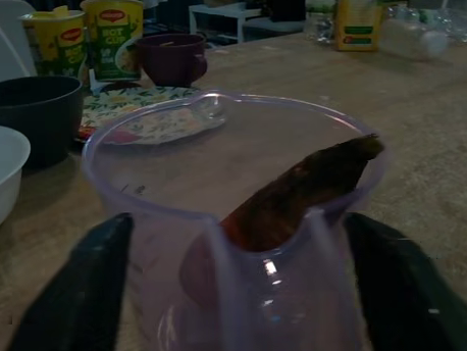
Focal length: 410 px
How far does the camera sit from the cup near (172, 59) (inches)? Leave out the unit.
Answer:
19.8
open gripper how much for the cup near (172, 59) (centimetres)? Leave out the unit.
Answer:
7.9
